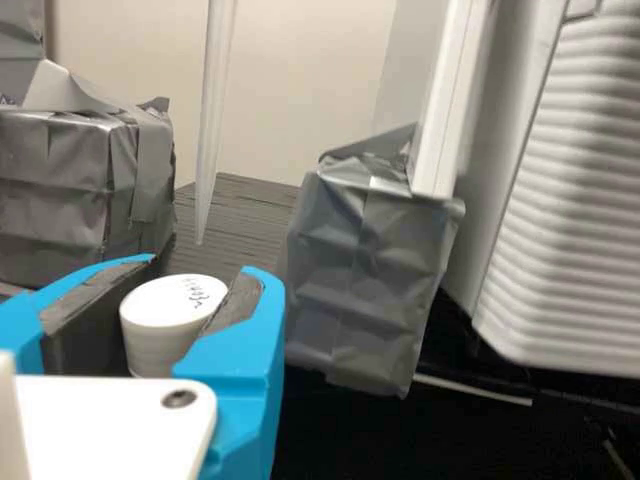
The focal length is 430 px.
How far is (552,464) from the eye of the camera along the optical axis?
44.0 centimetres

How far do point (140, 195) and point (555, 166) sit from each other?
260 millimetres

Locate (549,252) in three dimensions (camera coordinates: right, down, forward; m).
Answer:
(0.109, 0.006, 0.208)

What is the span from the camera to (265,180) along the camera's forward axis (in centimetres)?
81.5

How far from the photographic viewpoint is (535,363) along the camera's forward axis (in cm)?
22.3

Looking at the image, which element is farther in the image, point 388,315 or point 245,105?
point 245,105

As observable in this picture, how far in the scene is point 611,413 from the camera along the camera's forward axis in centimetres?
28.3

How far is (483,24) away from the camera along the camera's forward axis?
21.1 cm

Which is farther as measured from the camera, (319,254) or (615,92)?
(319,254)

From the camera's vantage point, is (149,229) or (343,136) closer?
(149,229)

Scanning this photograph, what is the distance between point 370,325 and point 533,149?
0.126 metres

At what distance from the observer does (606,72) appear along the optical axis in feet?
0.614

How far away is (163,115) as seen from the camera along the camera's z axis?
0.399m

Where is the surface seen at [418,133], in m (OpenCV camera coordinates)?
(0.056, -0.061, 0.249)

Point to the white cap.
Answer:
(173,300)

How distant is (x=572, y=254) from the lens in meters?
0.207

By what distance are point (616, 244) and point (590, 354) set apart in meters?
0.058
